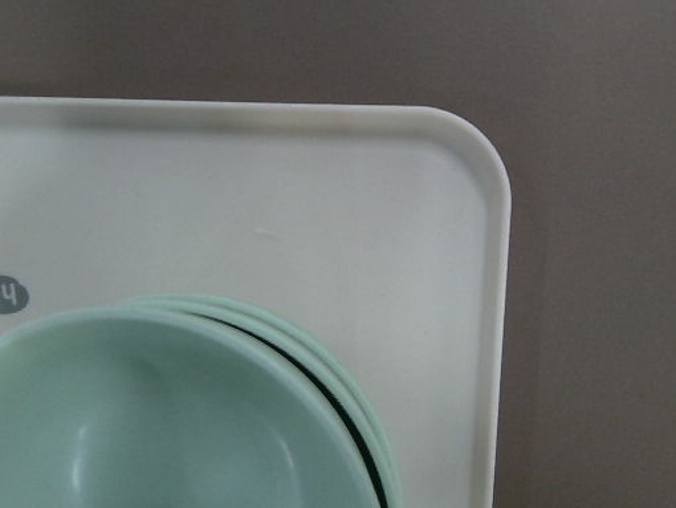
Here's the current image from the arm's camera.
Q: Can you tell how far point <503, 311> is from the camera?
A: 233 mm or so.
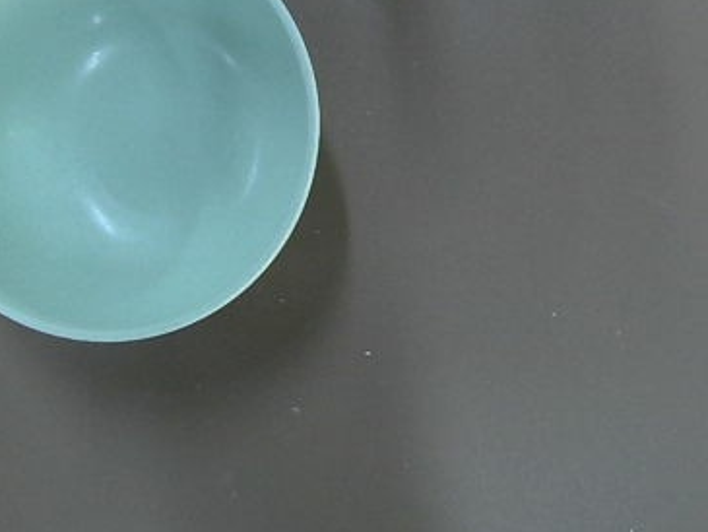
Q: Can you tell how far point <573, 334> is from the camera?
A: 325 mm or so.
